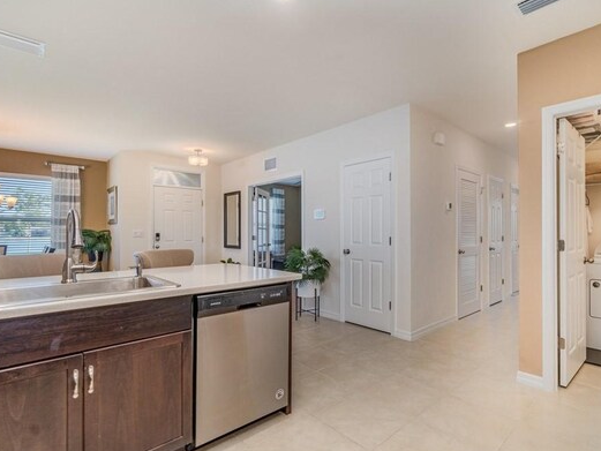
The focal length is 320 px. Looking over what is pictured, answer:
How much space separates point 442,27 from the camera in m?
2.14

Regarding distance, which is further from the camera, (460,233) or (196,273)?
(460,233)

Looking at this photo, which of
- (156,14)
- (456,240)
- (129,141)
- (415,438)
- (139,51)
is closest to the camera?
(415,438)

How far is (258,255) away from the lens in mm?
5939

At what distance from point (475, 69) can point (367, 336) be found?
284 centimetres

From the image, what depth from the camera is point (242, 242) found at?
20.3ft

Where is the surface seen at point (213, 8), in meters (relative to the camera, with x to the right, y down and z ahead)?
(-0.54, -1.35, 2.05)

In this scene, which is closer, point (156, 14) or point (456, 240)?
point (156, 14)

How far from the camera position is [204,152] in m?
5.81

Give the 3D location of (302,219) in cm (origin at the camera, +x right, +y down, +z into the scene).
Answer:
(4, -8, 488)

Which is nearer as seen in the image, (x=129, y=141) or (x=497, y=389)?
(x=497, y=389)

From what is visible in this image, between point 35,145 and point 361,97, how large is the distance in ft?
17.5

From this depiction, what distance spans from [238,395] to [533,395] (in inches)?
81.2

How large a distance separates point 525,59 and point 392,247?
207cm

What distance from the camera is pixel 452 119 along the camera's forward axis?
12.8ft

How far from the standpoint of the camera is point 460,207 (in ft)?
13.8

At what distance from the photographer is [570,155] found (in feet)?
7.92

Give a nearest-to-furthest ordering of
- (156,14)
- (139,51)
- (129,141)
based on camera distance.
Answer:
1. (156,14)
2. (139,51)
3. (129,141)

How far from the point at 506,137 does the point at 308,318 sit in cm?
393

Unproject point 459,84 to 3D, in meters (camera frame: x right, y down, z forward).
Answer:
(1.51, -1.33, 2.98)

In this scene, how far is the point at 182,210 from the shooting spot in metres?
6.28

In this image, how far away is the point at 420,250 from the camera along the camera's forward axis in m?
3.56

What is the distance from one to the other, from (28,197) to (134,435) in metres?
5.95
